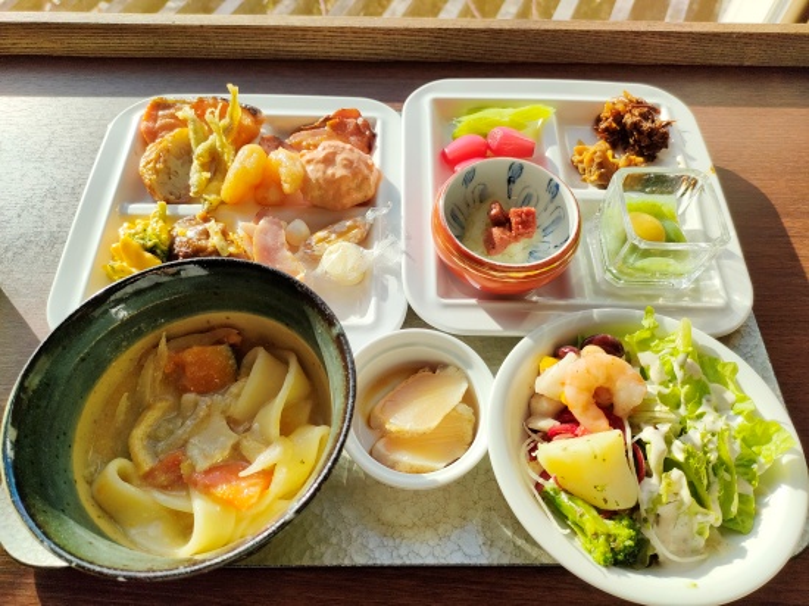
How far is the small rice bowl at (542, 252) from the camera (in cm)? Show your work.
Edges: (430, 226), (581, 226)
True size ≈ 10.0 cm
Apparent size = 581 − 430 = 151 px
Focal length ≈ 630 px
Distance from the camera = focal length × true size / apparent size = 630 × 10.0 / 151 = 41.7 cm
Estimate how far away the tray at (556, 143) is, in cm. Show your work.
Edges: (403, 218), (732, 218)
True size ≈ 24.1 cm
Apparent size = 732 − 403 = 329 px
Distance from the camera = focal length × true size / apparent size = 630 × 24.1 / 329 = 46.1 cm
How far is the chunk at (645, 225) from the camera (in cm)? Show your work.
Edges: (631, 227), (663, 227)
True size ≈ 2.1 cm
Apparent size = 663 − 631 = 32 px
Distance from the camera = focal length × true size / apparent size = 630 × 2.1 / 32 = 41.3 cm
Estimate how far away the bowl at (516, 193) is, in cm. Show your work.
Edges: (430, 225), (581, 225)
True size ≈ 10.0 cm
Apparent size = 581 − 430 = 151 px
Distance from the camera = focal length × true size / apparent size = 630 × 10.0 / 151 = 41.7 cm
